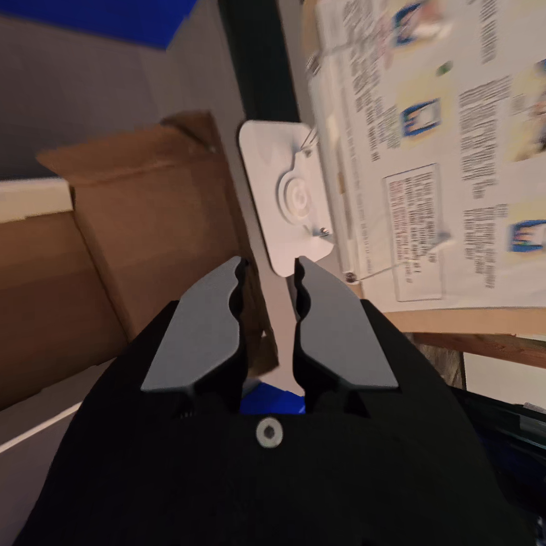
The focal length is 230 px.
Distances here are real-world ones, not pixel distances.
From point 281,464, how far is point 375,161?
0.759ft

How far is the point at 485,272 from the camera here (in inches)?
8.00

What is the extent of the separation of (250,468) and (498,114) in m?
0.258

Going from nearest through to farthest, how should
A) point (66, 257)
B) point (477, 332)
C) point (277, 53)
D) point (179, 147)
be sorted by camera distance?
point (179, 147)
point (66, 257)
point (477, 332)
point (277, 53)

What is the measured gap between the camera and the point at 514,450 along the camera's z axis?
6.077ft

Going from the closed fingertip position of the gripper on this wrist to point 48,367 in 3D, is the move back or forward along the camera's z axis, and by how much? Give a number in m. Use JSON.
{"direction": "forward", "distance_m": 0.049}

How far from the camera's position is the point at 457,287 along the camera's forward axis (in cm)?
21.6

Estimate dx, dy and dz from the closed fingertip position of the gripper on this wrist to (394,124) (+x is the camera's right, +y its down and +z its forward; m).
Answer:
(0.104, -0.118, 0.048)

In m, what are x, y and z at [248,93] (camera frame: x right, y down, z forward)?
(-0.034, -0.247, 0.316)

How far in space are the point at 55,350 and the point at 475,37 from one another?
401 millimetres

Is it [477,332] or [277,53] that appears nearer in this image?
[477,332]

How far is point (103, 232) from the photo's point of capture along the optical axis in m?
0.169

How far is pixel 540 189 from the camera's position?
170 mm

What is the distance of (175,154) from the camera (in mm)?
150

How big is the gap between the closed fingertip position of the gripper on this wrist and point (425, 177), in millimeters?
162

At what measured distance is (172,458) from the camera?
0.152 feet

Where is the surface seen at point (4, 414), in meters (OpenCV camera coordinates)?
(-0.200, 0.106, 0.171)

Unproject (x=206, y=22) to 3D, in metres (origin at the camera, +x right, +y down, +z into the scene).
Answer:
(-0.079, -0.300, 0.274)

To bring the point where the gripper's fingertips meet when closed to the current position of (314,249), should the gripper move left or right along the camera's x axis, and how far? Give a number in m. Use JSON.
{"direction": "right", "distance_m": 0.075}

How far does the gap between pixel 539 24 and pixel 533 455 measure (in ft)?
9.802

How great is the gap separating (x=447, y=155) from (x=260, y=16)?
34.0cm

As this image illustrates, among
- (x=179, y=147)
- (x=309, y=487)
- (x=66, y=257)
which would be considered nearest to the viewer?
(x=309, y=487)

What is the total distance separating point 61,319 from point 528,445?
3012 millimetres

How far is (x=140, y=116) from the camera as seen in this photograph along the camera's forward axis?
0.233m

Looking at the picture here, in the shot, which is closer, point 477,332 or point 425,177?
point 425,177

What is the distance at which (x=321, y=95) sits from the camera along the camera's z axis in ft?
0.636

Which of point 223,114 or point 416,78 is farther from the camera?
point 223,114
